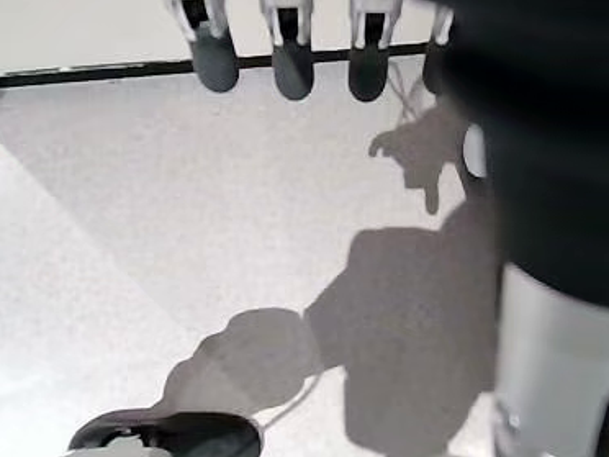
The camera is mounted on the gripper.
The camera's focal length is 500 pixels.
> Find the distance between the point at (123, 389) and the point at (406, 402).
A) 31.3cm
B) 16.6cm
A
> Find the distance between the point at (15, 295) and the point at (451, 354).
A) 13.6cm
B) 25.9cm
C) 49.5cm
C
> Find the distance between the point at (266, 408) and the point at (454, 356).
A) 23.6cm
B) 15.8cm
A
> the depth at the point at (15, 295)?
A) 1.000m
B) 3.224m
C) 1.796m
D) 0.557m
D
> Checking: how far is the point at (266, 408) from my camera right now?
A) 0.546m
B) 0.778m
A
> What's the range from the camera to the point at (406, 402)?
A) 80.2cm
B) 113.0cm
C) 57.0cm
C
